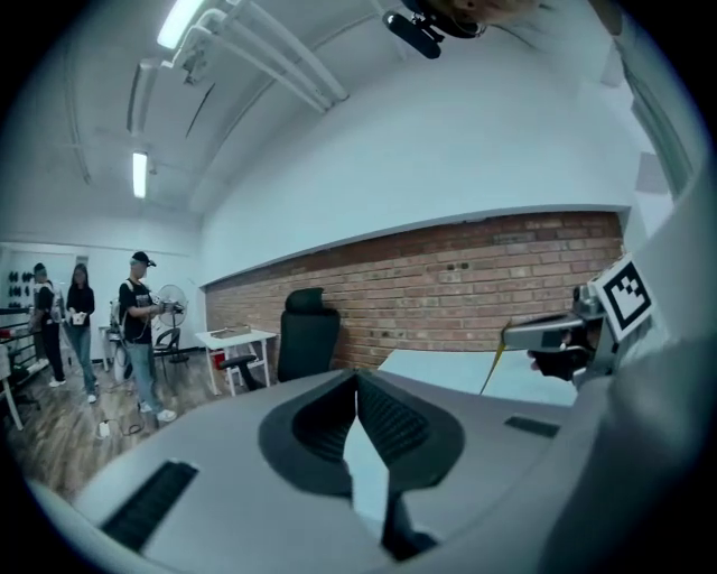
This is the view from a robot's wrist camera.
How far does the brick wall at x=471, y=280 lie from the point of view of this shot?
roughly 748 mm
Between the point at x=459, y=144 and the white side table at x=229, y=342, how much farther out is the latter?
roughly 535 mm
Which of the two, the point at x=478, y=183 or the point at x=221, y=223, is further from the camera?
the point at x=221, y=223
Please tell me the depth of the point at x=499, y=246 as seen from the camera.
roughly 675 mm
